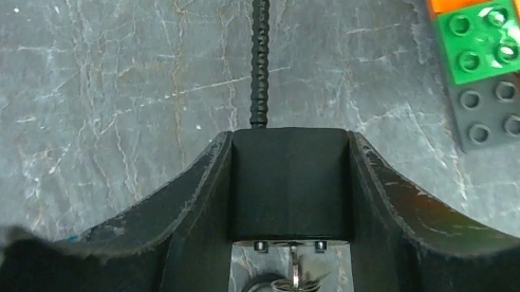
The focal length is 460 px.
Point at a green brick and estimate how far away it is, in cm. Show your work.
Position in the image: (479, 31)
Edges: (472, 6), (491, 78)
Span in the image = √((491 - 472)² + (78 - 6)²) = 74 px
Actual span ≈ 3.1 cm
Distance from the camera = focal length · actual span / span in the image = 460 · 3.1 / 74 = 19.3 cm
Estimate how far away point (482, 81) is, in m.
0.207
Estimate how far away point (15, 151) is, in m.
0.264
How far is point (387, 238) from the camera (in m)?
0.076
